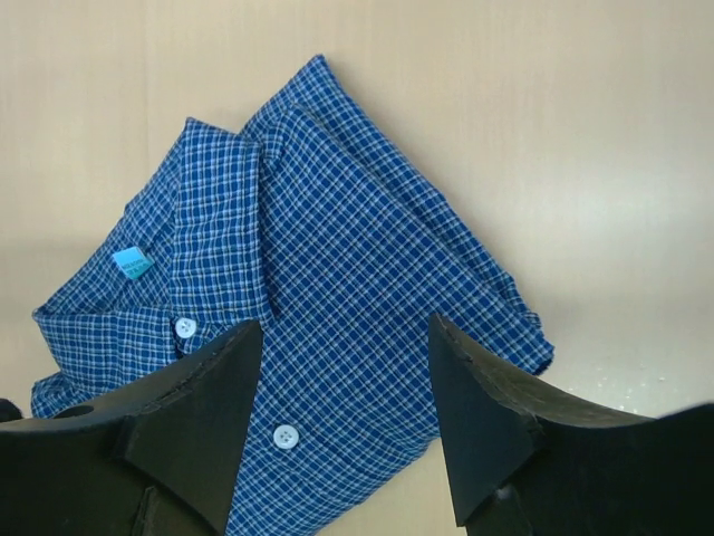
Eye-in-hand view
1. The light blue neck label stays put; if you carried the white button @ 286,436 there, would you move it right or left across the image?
Left.
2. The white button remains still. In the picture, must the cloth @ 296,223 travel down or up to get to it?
Down.
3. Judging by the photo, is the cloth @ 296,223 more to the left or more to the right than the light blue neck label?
Right.
